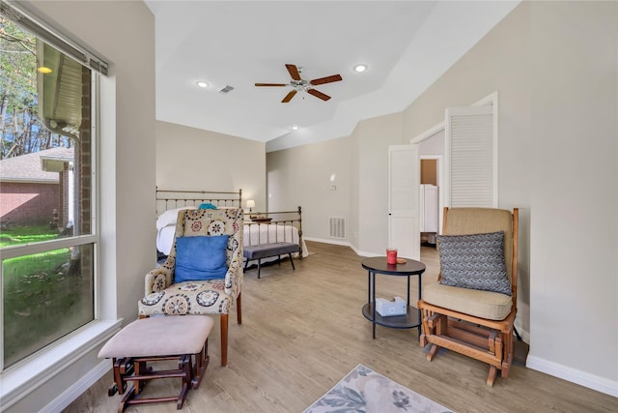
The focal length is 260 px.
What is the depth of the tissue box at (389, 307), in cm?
228.7
